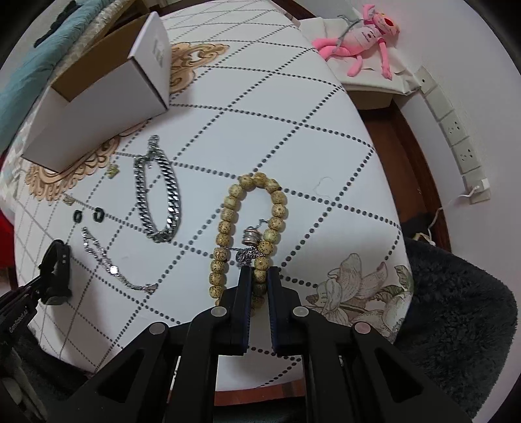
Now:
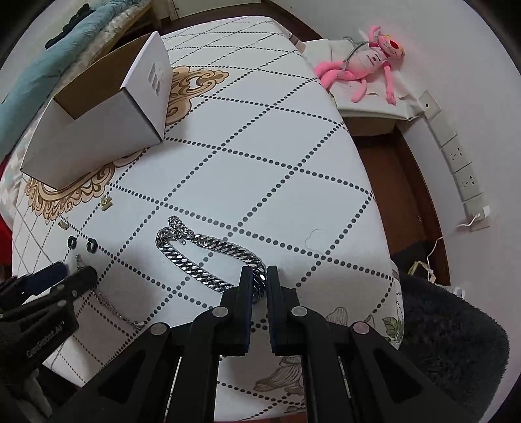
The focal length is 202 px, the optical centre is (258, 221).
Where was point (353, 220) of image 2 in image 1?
[359, 169]
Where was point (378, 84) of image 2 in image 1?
[374, 60]
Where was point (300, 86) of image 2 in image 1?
[299, 55]
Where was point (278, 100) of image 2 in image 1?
[280, 67]
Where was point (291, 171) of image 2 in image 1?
[297, 126]
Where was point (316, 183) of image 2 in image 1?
[321, 138]
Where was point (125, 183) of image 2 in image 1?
[132, 149]
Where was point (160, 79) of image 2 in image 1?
[162, 54]
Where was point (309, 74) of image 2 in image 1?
[307, 44]
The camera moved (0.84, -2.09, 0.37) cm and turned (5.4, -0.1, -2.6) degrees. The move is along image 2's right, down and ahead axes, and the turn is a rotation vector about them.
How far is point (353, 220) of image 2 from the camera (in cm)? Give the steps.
Same point in image 1: (359, 169)
Lens distortion: too large to triangulate
Depth by eye ~ 13.1 cm
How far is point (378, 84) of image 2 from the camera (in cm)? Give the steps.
Same point in image 1: (374, 60)
Lens distortion: too large to triangulate
Depth by eye ~ 46.6 cm
